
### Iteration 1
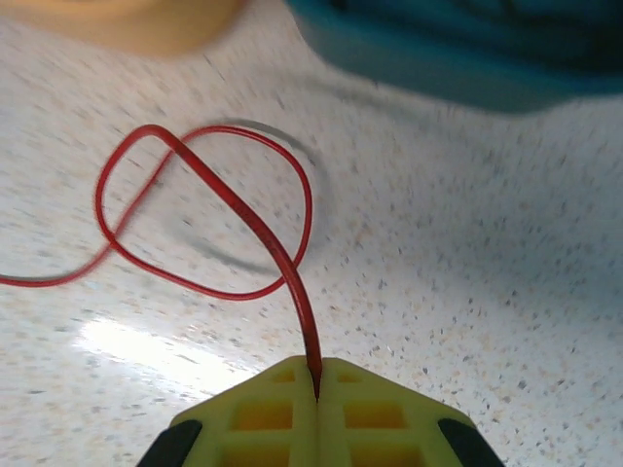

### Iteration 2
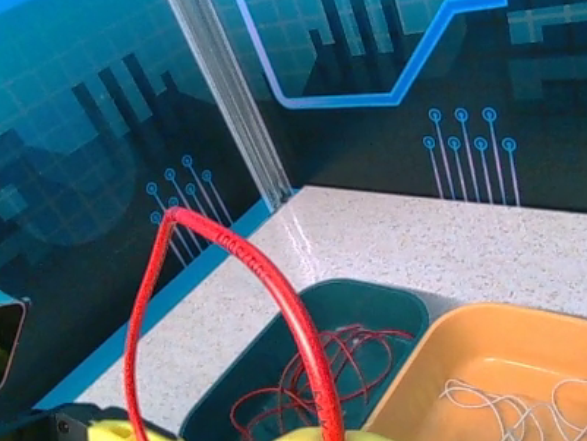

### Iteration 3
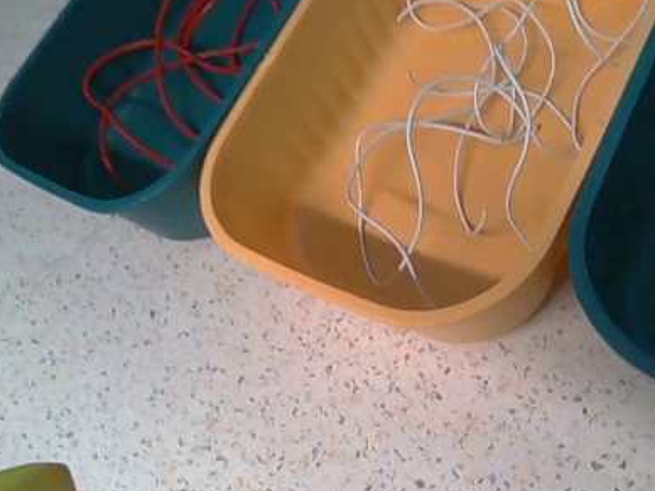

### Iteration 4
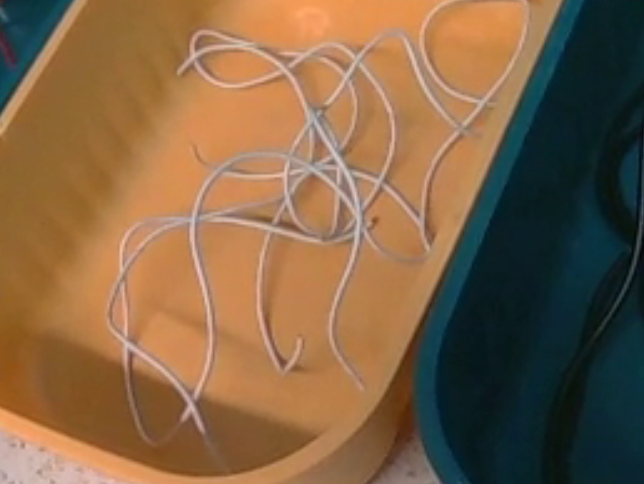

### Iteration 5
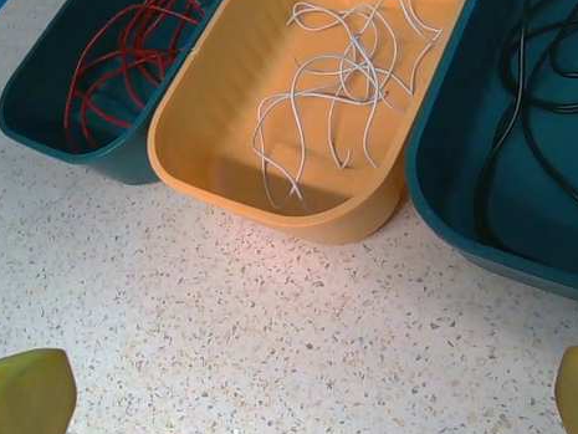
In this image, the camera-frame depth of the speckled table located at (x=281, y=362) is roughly 28.4 centimeters.
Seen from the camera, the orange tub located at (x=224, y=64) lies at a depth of 34.2 centimeters.
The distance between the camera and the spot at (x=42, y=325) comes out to 36.3 centimeters.
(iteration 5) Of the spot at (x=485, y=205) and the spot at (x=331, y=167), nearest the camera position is the spot at (x=485, y=205).
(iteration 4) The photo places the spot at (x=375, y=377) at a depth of 24.4 centimeters.
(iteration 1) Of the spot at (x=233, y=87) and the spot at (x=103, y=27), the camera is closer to the spot at (x=103, y=27).
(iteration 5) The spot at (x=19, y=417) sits 8.1 centimeters from the camera.
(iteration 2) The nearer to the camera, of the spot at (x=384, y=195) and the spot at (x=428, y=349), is the spot at (x=428, y=349).
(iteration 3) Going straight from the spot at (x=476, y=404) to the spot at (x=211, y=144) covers 16.6 centimeters.
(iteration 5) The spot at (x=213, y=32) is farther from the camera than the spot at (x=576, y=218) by 7.6 centimeters.
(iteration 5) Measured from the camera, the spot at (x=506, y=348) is 24.2 centimeters away.
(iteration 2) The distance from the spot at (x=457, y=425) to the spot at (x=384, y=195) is 42.6 centimeters.
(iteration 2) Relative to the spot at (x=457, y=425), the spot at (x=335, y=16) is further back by 25.0 centimeters.
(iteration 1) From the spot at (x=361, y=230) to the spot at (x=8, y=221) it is 18.1 centimeters.
